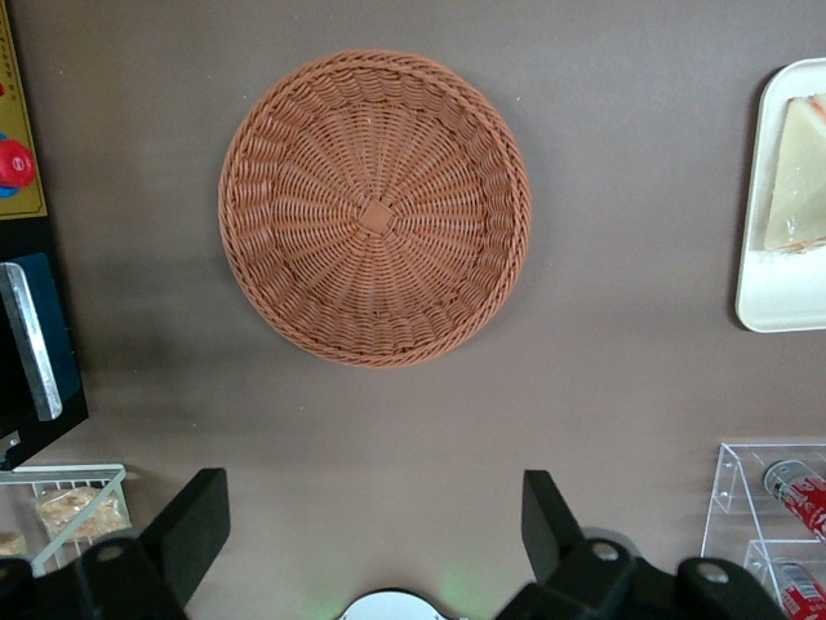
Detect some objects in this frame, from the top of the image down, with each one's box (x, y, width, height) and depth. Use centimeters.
- black toaster oven: [0, 3, 88, 466]; 46.1 cm
- round wicker basket: [219, 50, 311, 317]; 50.0 cm
- white rectangular tray: [736, 58, 90, 274]; 52.4 cm
- plastic wrapped bread: [765, 94, 61, 158]; 49.5 cm
- clear acrylic rack: [701, 443, 125, 158]; 61.8 cm
- white wire basket: [0, 464, 128, 112]; 61.7 cm
- plastic wrapped bread: [36, 487, 96, 53]; 59.6 cm

